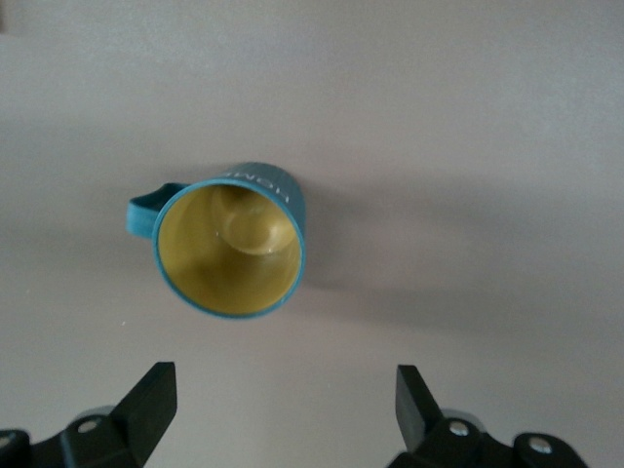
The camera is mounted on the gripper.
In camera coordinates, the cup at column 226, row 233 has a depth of 30.3 cm.
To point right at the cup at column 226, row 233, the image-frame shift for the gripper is up.
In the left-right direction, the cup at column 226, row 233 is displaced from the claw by 5.8 cm to the left.
